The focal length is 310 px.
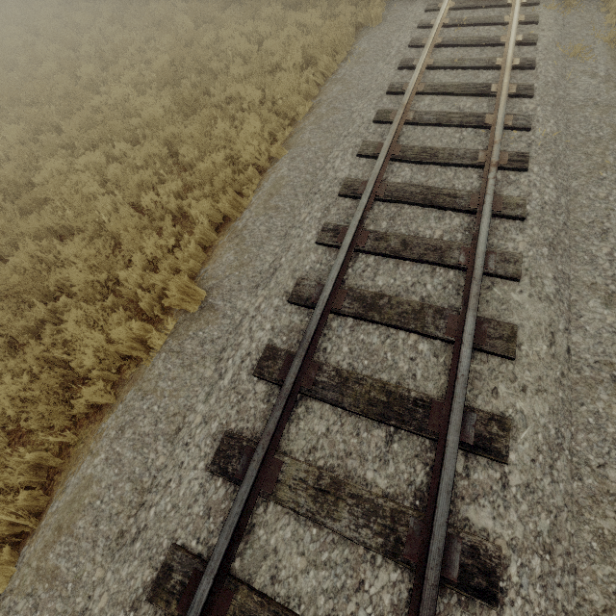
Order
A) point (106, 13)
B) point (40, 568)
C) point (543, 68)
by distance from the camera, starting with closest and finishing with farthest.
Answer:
point (40, 568) < point (543, 68) < point (106, 13)

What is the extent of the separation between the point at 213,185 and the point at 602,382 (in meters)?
6.76

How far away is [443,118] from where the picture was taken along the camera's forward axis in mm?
5238

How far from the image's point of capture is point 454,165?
464 cm

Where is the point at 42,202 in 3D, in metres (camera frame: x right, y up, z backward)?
(-5.60, 2.23, -6.51)

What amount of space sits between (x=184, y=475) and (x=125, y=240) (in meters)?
4.38

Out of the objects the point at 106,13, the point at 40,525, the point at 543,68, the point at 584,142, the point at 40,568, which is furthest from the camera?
the point at 106,13

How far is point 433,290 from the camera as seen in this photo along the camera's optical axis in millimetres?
3631

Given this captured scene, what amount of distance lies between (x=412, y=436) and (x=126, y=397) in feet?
11.0

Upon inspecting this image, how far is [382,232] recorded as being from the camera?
13.6 feet

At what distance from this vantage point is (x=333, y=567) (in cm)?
246

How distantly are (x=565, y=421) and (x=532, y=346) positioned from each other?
714mm

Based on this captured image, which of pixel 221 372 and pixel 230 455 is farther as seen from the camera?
pixel 221 372

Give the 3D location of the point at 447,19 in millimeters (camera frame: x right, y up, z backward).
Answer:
(3244, 6723, -7184)

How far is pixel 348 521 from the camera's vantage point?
8.41 feet

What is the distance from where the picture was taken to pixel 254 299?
4.10 metres

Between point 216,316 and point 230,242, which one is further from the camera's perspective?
point 230,242

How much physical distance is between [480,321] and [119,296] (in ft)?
17.9

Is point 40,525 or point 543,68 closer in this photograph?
point 40,525

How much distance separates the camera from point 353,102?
249 inches

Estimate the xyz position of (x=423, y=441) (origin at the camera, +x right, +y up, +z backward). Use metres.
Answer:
(1.06, -1.23, -2.83)

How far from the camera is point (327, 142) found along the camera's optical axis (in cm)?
574

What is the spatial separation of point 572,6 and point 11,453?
13.4 meters
